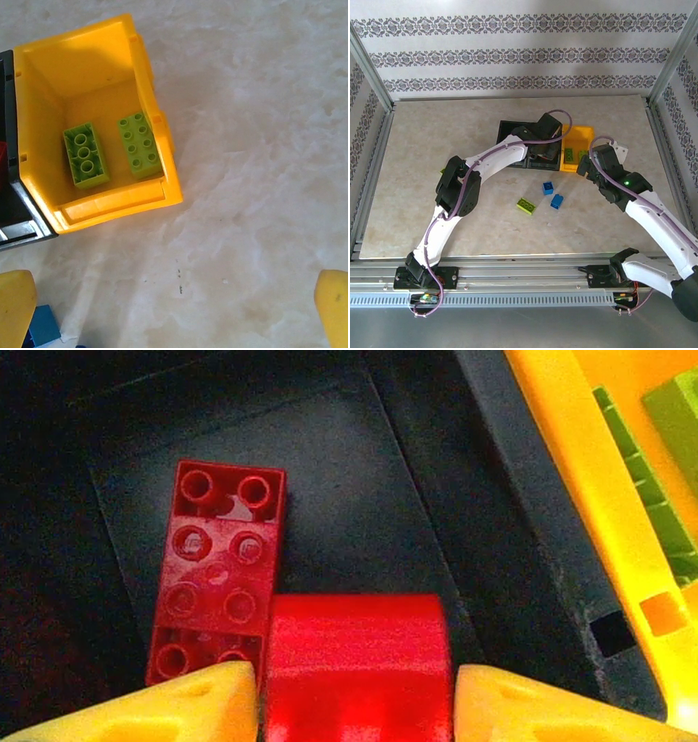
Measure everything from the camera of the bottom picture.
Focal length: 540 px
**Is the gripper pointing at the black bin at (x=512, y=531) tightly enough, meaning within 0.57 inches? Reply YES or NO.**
NO.

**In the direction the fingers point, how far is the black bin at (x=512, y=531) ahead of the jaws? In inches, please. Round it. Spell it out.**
One inch.

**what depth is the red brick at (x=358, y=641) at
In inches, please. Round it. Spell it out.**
Three inches.

